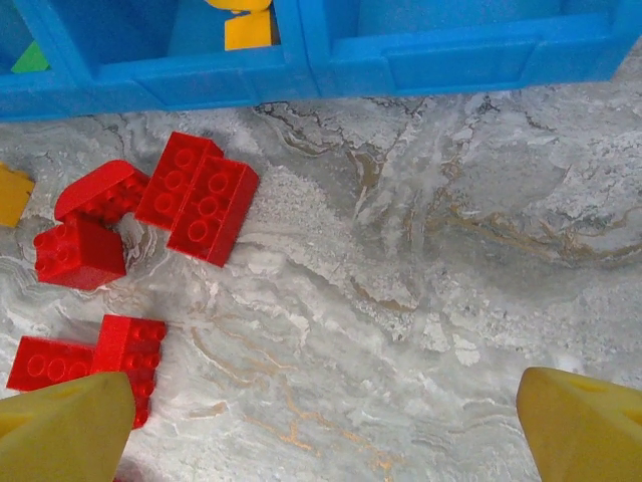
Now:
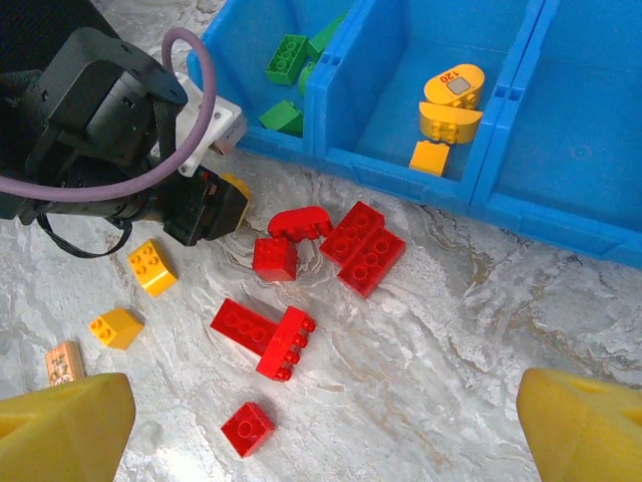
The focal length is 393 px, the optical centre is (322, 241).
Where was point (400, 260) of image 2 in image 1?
[258, 195]
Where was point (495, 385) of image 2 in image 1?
[432, 322]
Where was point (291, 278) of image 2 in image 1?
[118, 274]
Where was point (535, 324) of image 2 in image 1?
[462, 216]
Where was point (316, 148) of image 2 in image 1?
[74, 72]
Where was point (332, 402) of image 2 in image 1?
[215, 431]
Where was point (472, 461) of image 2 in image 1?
[433, 446]
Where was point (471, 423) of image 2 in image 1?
[416, 390]
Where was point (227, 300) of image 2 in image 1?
[24, 340]
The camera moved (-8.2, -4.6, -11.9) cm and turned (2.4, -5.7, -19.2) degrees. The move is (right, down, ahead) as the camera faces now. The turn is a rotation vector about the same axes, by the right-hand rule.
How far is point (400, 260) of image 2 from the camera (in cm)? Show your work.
Same point in image 1: (258, 195)
Lens distortion: small
With the camera's turn undone = (258, 195) rotated by (-2.4, 5.7, 19.2) degrees = (313, 200)
Shift in x = 313 - 400 = -87 px
Pixels from centre = 313 - 322 = -9 px
Depth = (focal length * move right - pixels from centre * move ahead) / shift = (393 * (-8.2) - (-9) * (-11.9)) / (-87) = (-3222.6 - 107.1) / (-87) = -3329.7 / (-87) = 38.3 cm
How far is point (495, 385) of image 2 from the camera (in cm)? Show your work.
Same point in image 1: (432, 322)
Lens distortion: small
With the camera's turn undone = (432, 322) rotated by (-2.4, 5.7, 19.2) degrees = (439, 382)
Shift in x = 439 - 495 = -56 px
Pixels from centre = 439 - 322 = 117 px
Depth = (focal length * move right - pixels from centre * move ahead) / shift = (393 * (-8.2) - 117 * (-11.9)) / (-56) = (-3222.6 - (-1392.3)) / (-56) = -1830.3 / (-56) = 32.7 cm
